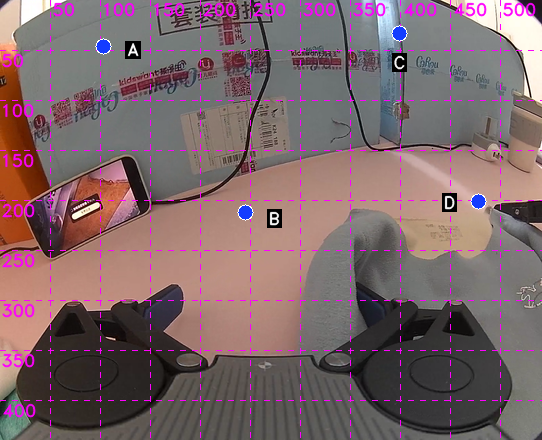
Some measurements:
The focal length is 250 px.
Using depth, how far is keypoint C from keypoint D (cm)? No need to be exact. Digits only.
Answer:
27
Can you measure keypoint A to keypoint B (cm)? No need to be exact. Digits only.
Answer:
24
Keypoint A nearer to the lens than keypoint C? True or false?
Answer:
true
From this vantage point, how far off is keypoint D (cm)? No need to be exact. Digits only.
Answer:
22
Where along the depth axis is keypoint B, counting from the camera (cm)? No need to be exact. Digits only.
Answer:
25
